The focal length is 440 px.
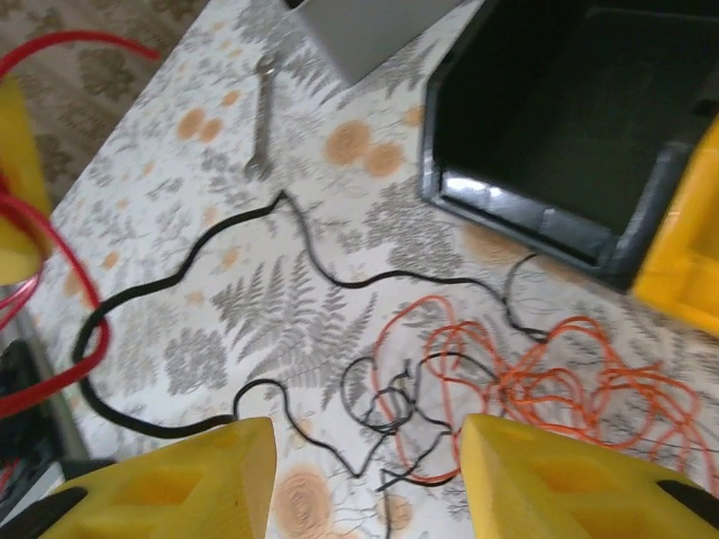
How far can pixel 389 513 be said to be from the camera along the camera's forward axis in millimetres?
226

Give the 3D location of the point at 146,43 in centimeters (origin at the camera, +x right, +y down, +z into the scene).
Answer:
(-29.3, -30.6, 58.8)

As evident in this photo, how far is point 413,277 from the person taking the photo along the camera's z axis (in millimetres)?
270

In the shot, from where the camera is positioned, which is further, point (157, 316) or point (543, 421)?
point (157, 316)

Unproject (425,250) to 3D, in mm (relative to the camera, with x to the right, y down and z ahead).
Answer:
(39, -11, 273)

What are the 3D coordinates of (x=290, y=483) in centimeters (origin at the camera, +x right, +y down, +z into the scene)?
(-4.3, 12.7, 25.8)

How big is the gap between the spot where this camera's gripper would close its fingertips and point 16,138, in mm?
100

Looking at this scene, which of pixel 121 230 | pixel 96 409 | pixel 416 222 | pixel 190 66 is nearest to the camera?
pixel 416 222

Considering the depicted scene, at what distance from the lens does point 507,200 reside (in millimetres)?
215

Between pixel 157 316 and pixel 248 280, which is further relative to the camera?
pixel 157 316

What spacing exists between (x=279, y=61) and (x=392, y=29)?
13.8 centimetres

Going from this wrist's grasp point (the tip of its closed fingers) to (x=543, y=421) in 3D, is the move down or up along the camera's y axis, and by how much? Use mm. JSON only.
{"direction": "down", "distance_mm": 37}

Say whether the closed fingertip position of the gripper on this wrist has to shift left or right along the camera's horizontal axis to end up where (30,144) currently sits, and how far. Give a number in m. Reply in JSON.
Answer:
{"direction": "left", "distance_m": 0.076}

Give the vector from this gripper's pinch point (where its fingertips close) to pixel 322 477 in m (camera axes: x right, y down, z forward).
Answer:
(-0.024, 0.084, 0.156)

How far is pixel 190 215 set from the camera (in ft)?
1.316

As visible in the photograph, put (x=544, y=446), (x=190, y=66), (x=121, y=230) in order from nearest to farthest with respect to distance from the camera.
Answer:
(x=544, y=446)
(x=121, y=230)
(x=190, y=66)

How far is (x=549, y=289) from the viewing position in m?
0.229

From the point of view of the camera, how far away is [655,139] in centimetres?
22.7

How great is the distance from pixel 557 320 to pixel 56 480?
13.21 inches

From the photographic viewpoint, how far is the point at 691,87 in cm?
22.9

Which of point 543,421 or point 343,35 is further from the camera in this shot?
point 343,35

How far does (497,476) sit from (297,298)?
24.6 cm

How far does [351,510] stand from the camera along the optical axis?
0.236 meters

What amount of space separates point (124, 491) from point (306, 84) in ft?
1.256

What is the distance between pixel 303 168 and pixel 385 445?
0.217 metres

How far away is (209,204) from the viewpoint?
0.394 metres

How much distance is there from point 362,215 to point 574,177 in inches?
5.32
